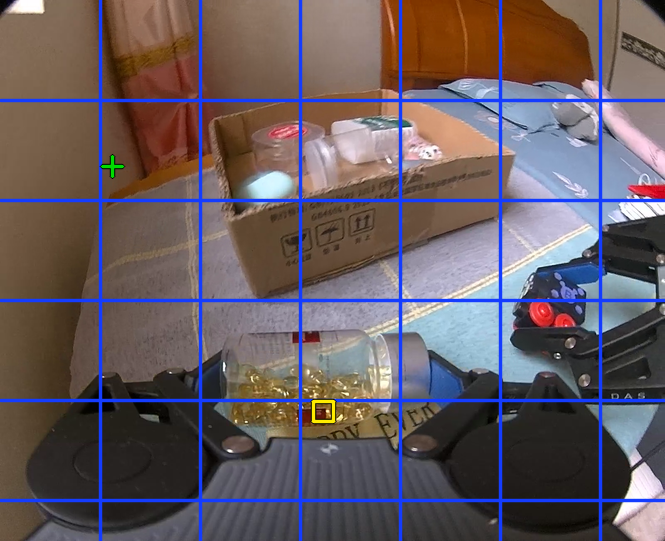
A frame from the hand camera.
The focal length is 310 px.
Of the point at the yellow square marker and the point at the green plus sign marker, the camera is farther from the point at the green plus sign marker.
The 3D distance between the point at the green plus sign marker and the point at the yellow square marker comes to 68.9 cm.
